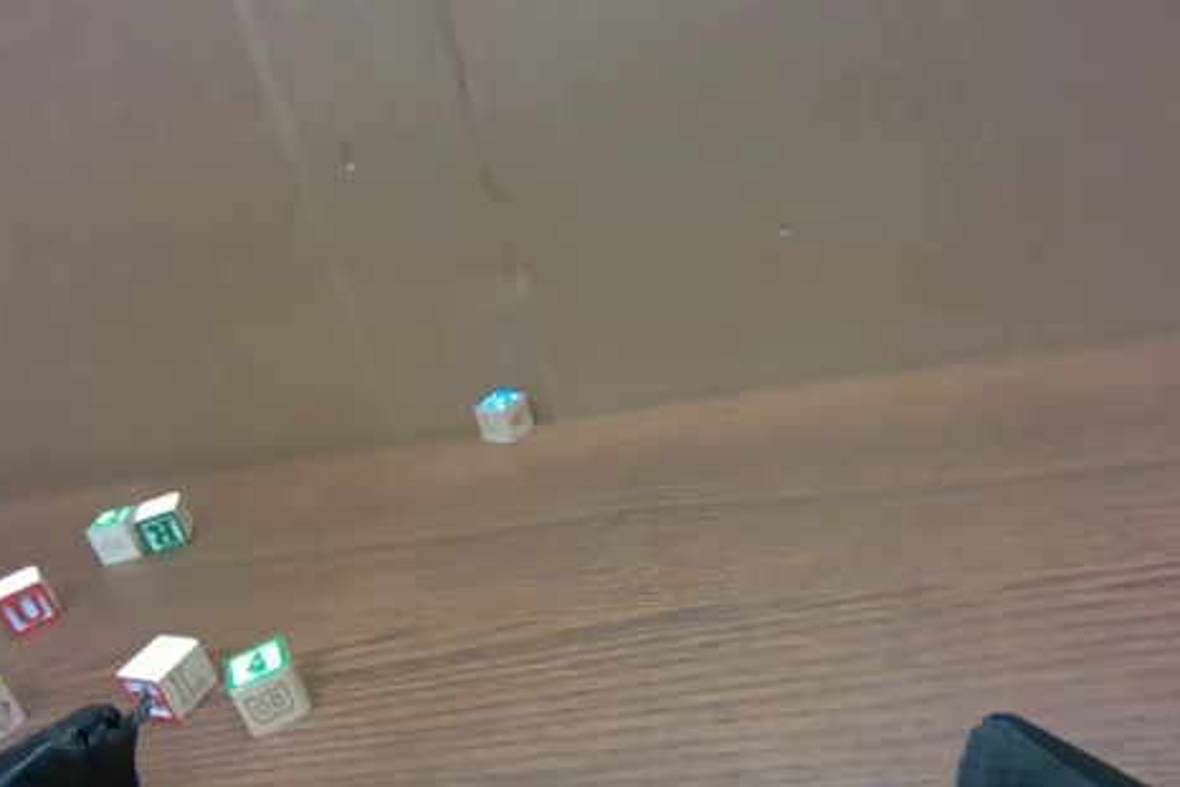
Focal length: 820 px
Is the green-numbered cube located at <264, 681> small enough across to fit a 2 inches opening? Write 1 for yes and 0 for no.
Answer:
1
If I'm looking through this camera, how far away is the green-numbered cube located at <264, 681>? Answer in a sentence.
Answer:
The green-numbered cube located at <264, 681> is at a depth of 15.1 inches.
